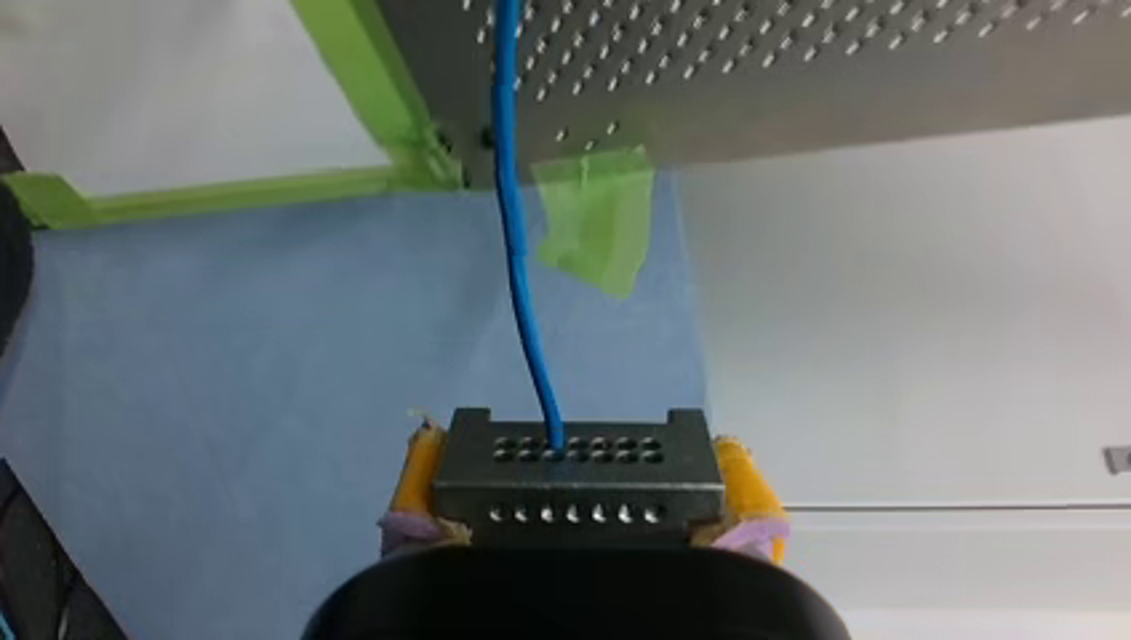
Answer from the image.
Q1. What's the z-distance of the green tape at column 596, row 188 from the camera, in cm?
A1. 49.0 centimetres

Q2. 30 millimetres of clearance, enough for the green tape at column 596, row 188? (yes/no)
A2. No

